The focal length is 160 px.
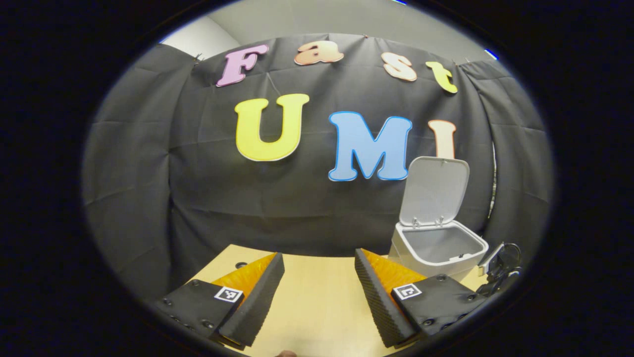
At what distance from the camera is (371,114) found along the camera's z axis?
0.643 meters

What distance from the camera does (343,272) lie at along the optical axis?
529 mm

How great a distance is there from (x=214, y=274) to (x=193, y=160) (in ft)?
2.077

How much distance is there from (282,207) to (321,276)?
0.377m

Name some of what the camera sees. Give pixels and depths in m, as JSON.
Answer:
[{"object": "garbage bin", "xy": [438, 253], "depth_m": 0.355}]

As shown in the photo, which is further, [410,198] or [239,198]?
[239,198]

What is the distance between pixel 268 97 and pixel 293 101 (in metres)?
0.131

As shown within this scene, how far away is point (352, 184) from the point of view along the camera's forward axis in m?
0.678

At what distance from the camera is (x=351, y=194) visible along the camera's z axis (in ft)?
2.241

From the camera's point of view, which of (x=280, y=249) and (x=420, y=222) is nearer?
(x=420, y=222)

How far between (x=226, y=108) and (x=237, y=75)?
25.4 cm

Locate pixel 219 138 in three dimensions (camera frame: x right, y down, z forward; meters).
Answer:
(-0.471, -0.245, 0.638)

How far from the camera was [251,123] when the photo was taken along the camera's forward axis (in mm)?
634

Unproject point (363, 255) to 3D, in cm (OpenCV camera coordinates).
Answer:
(4.4, 7.5, 12.8)

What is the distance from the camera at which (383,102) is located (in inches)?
25.10

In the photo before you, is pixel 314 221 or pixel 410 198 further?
pixel 314 221

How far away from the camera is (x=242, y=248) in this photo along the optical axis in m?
0.673

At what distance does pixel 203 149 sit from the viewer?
64.0cm
